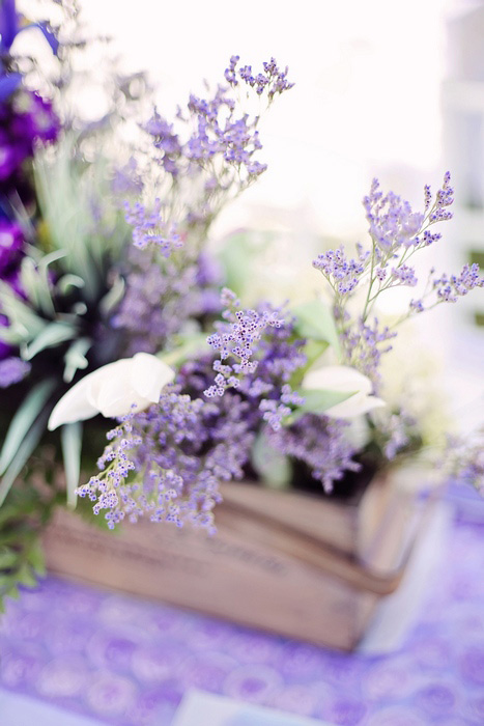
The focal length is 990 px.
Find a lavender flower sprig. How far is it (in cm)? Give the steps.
Pixel: (237, 342)
Edges: (219, 395), (248, 310)
Apparent size = sqrt((248 - 219)^2 + (395 - 310)^2) = 90 px
Physical size: about 4.1 cm
Distance from the camera = focal length * physical size / apparent size = 990 * 4.1 / 90 = 45.1 cm
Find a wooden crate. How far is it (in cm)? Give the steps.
Pixel: (259, 559)
Edges: (48, 562), (408, 553)
Apparent size = sqrt((408 - 48)^2 + (562 - 553)^2) = 360 px
Physical size: about 24.2 cm
Distance from the camera = focal length * physical size / apparent size = 990 * 24.2 / 360 = 66.5 cm
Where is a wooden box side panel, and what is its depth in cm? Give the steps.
Pixel: (212, 577)
Edges: (45, 536), (359, 614)
Apparent size = sqrt((359 - 45)^2 + (614 - 536)^2) = 324 px
Physical size: about 22.1 cm
Distance from the camera = focal length * physical size / apparent size = 990 * 22.1 / 324 = 67.5 cm
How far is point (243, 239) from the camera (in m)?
0.73
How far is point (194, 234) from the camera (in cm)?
57.8
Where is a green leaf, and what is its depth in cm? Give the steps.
Pixel: (72, 457)
Edges: (72, 423), (73, 508)
Apparent size = sqrt((73 - 72)^2 + (508 - 423)^2) = 85 px
Physical size: about 4.9 cm
Distance from the camera = focal length * physical size / apparent size = 990 * 4.9 / 85 = 57.1 cm
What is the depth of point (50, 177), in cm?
61.2
